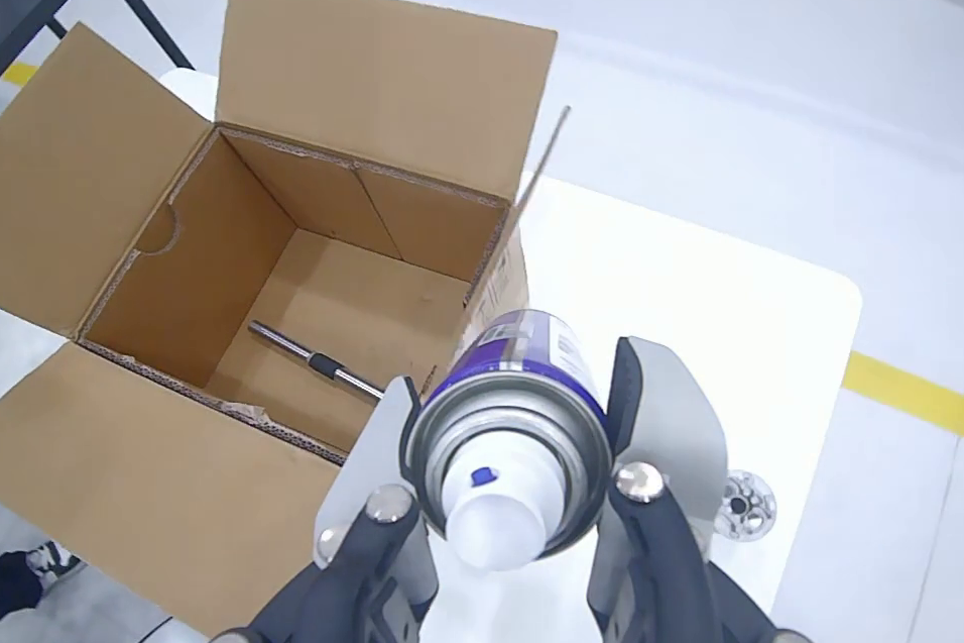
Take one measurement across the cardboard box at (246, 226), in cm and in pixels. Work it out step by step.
True size ≈ 46.5 cm
Edge pixels: (14, 511), (427, 7)
Size in pixels = sqrt((427 - 14)^2 + (511 - 7)^2) = 652 px
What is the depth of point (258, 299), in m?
0.556
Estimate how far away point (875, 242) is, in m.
1.197
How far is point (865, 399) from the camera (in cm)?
104.9
